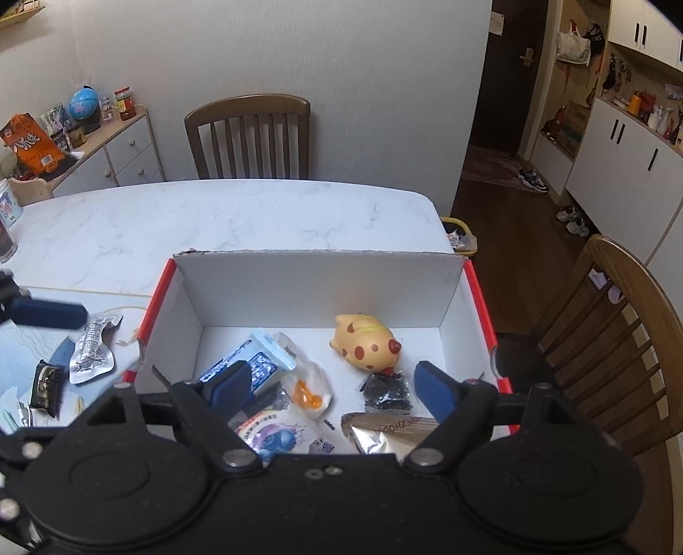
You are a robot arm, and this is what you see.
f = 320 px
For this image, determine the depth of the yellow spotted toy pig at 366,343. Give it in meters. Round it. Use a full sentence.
The camera sees the yellow spotted toy pig at 366,343 at a depth of 0.27 meters.
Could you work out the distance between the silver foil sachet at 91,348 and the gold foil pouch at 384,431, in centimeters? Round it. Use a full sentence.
distance from the silver foil sachet at 91,348 to the gold foil pouch at 384,431 is roughly 34 centimeters
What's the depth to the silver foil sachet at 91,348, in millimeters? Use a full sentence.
The depth of the silver foil sachet at 91,348 is 297 millimeters.
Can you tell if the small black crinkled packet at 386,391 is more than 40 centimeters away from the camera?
no
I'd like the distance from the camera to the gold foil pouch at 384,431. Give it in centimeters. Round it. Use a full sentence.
The depth of the gold foil pouch at 384,431 is 23 centimeters.
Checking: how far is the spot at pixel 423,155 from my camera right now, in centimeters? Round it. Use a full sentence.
Measured from the camera, the spot at pixel 423,155 is 111 centimeters away.
